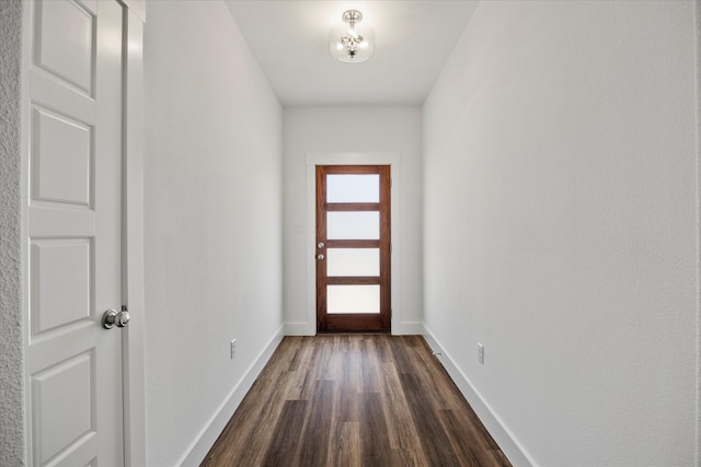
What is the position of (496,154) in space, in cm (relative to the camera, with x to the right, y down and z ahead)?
(77, -42, 191)

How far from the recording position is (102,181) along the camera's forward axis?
3.61 ft

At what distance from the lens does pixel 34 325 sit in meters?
0.89

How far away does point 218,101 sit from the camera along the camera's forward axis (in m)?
2.09

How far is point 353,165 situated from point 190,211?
8.25 feet

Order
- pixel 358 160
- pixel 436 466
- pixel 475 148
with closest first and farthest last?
1. pixel 436 466
2. pixel 475 148
3. pixel 358 160

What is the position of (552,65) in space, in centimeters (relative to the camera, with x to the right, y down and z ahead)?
(77, -64, 137)

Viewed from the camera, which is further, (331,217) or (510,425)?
(331,217)

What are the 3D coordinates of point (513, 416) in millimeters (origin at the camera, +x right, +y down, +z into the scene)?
(774, 871, 1715)

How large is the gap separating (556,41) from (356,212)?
2.83m

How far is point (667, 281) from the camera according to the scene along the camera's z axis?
88 cm

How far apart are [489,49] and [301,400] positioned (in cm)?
244

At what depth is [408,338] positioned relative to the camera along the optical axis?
383 centimetres

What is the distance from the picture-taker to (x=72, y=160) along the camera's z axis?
994mm

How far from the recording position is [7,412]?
0.79 meters

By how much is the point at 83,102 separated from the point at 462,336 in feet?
7.91

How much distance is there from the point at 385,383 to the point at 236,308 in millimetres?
1222

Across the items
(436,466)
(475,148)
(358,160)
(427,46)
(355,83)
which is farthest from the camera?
(358,160)

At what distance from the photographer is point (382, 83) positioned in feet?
11.0

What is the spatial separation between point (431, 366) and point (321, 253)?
5.52 ft

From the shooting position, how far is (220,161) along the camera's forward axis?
212cm

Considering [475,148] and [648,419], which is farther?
[475,148]

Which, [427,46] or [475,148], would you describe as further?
[427,46]
